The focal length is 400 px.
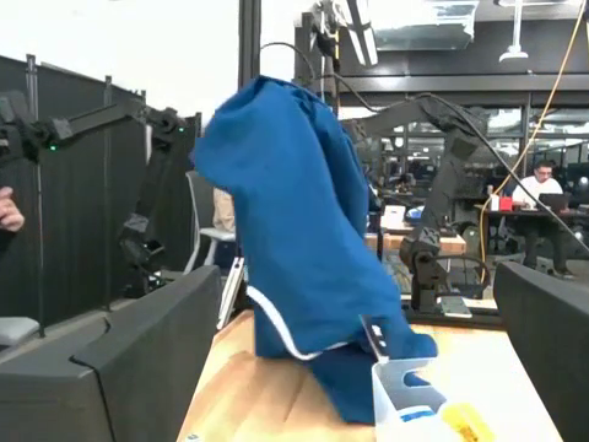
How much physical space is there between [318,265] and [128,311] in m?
0.370

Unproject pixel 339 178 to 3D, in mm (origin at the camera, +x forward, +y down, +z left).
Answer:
(514, -55, -59)

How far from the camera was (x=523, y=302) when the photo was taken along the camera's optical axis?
0.089 metres

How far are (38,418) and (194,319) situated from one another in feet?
0.135

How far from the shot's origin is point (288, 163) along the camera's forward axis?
451mm

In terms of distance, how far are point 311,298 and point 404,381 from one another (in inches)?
5.08

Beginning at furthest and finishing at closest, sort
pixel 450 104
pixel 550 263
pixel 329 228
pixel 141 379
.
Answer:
pixel 550 263 > pixel 450 104 > pixel 329 228 > pixel 141 379

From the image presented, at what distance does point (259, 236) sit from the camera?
0.456 meters

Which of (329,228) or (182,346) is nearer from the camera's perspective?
(182,346)

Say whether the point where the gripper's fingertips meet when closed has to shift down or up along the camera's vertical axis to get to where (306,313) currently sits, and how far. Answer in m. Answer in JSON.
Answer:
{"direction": "down", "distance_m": 0.085}

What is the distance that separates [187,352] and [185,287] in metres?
0.014

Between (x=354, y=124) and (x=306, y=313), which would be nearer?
(x=306, y=313)

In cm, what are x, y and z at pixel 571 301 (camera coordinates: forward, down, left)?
(7.4, 1.6, -5.5)

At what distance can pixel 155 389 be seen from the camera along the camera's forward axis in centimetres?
7.8

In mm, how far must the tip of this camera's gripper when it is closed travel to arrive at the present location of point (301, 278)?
342

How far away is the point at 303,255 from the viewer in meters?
0.446

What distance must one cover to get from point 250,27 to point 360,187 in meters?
0.478

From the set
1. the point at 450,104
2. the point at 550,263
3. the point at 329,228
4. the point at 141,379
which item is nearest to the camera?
the point at 141,379

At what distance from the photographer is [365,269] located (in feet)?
1.463

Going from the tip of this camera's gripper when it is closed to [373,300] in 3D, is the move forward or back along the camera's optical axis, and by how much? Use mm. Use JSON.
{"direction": "forward", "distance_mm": 331}

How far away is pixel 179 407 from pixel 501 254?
173.28 inches

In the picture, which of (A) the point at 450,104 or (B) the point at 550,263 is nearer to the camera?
(A) the point at 450,104

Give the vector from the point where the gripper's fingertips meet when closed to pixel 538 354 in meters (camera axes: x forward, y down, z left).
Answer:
(-0.023, 0.011, -0.034)

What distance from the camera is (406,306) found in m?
0.787

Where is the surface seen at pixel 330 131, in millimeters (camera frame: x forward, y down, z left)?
(500, -112, -46)

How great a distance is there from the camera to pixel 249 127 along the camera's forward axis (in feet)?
1.515

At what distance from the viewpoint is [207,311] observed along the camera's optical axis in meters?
0.099
